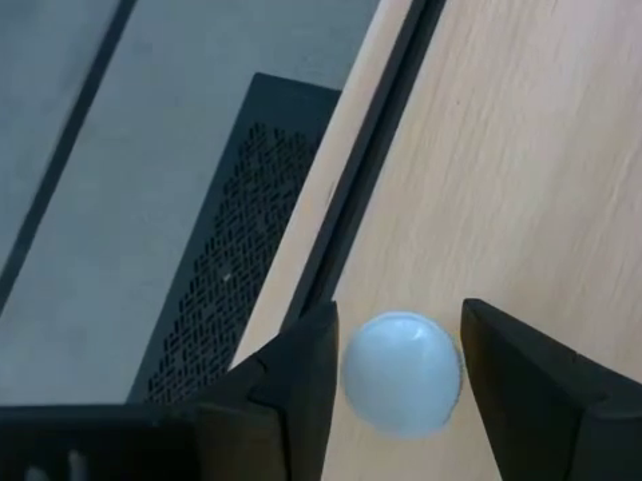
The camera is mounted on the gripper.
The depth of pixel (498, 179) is 15.0 cm.
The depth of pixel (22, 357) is 146.7 cm.
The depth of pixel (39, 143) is 160.6 cm.
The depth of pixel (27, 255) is 153.5 cm.
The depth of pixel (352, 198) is 18.6 cm.
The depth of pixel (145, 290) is 133.4 cm.
